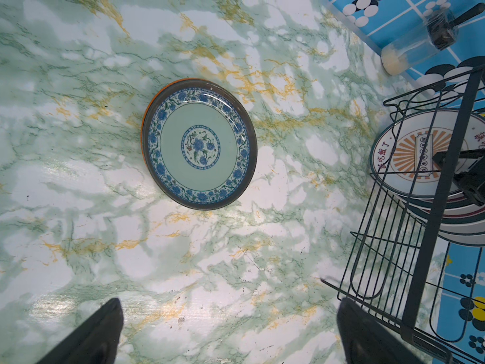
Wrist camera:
Any idea how wide the blue-flowered plate at pixel (198, 140) is, in inches?
Answer:
5.9 inches
How far off is the blue-flowered plate at pixel (198, 140) from whoever took this picture, in inches?
Answer:
11.2 inches
